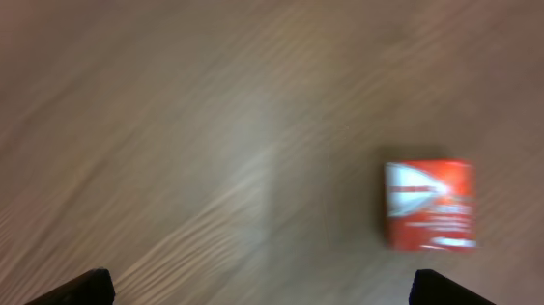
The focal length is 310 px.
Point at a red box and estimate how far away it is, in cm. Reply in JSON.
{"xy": [428, 183], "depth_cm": 29.7}
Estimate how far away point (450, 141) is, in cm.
32.2
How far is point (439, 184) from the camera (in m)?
0.296
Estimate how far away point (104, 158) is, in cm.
36.2
